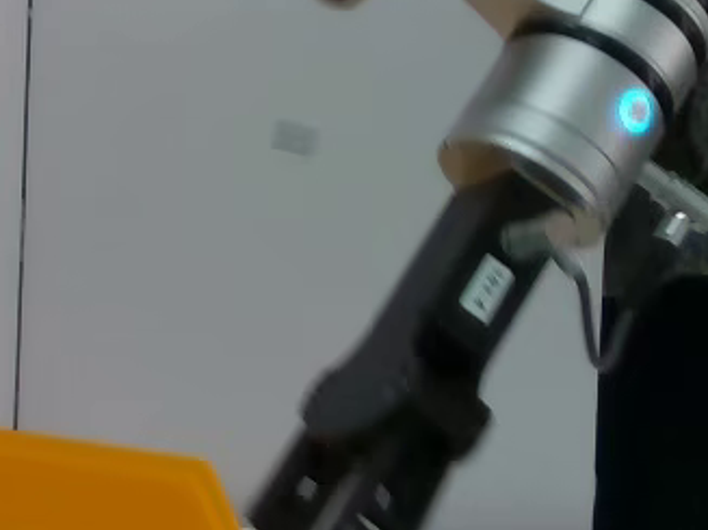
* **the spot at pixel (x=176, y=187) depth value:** 913 mm
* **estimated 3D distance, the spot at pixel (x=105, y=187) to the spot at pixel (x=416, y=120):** 226 mm
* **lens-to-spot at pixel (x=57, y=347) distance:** 938 mm
